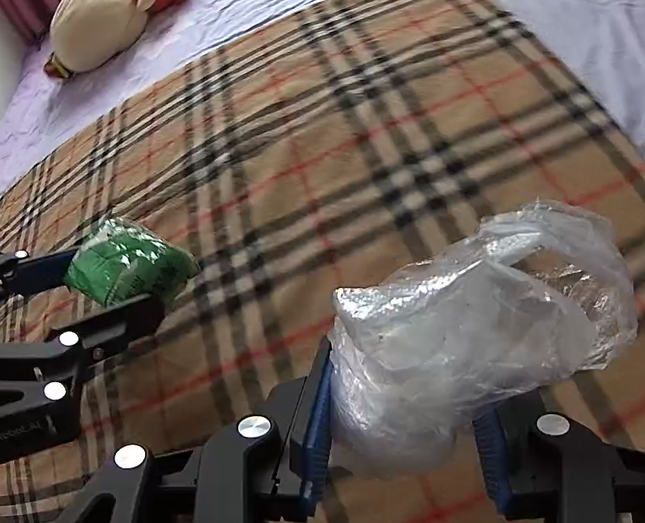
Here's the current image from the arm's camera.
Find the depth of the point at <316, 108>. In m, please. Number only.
0.236
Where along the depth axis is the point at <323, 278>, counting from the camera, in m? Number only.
0.184
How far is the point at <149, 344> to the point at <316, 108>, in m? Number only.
0.158
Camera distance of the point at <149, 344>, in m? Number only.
0.204
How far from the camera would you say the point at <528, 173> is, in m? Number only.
0.169
